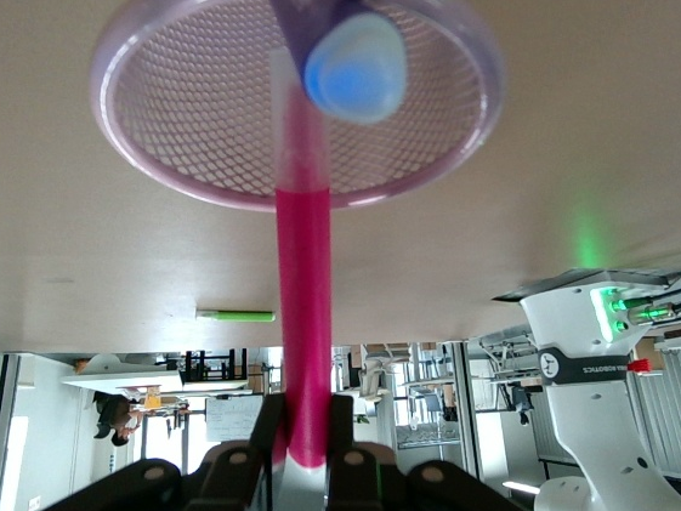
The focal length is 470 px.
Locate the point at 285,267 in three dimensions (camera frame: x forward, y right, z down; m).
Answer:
(0.127, -0.015, 0.003)

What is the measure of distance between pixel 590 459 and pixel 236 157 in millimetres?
697

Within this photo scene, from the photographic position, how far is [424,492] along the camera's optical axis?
0.106 m

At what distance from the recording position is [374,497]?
0.102 m

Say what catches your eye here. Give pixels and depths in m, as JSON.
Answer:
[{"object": "holder", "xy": [194, 130], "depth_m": 0.126}, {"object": "purple pen", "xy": [316, 18], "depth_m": 0.088}, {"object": "magenta pen", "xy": [305, 312], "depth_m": 0.131}]

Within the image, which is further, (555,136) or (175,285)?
(175,285)

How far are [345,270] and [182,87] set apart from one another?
0.459 metres

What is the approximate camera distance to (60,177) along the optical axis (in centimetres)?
31.5

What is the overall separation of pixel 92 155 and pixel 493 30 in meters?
0.241

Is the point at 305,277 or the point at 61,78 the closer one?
the point at 305,277

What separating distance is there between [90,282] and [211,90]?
1.690ft

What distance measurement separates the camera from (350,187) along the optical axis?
0.132 m

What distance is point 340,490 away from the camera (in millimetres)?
105

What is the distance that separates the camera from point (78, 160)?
29.4 centimetres

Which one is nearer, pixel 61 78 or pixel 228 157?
pixel 228 157

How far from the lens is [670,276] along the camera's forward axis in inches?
28.70

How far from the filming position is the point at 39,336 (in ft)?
2.926

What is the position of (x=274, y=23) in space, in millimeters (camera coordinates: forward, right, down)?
(117, -16, -58)
